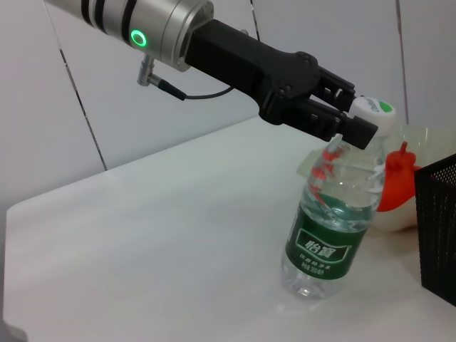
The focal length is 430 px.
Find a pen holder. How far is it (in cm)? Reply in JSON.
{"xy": [436, 179], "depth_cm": 31.9}
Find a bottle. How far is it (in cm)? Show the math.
Position in the image: (340, 197)
Edges: (307, 184), (375, 213)
Size in pixels = √((375 - 307)² + (213 - 184)²) = 74 px
Actual size ≈ 5.4 cm
Distance from the camera = focal length × actual size / size in pixels = 430 × 5.4 / 74 = 31.4 cm
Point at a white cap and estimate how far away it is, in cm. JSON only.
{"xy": [385, 117], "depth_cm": 30.0}
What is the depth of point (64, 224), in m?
0.69
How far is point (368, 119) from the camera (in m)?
0.30
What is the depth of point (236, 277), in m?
0.45
